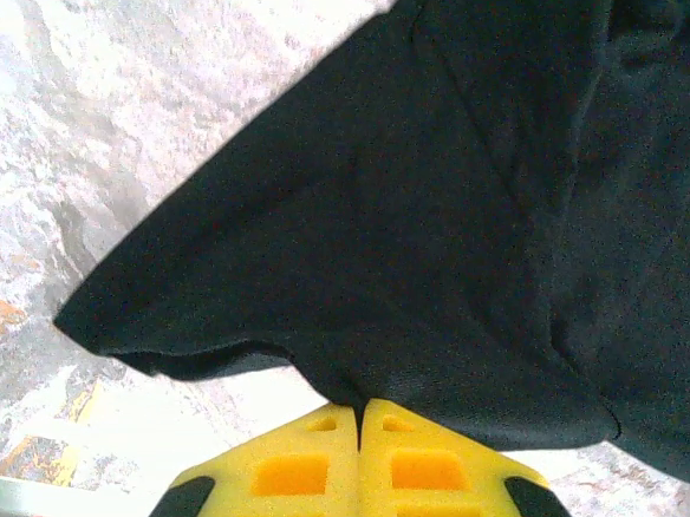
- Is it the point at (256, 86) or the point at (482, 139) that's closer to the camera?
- the point at (256, 86)
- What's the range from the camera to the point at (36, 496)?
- approx. 7.2 inches
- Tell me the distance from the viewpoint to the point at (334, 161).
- approx. 8.7 inches
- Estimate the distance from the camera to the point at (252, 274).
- approx. 7.5 inches
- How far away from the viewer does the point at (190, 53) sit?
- approx. 7.7 inches
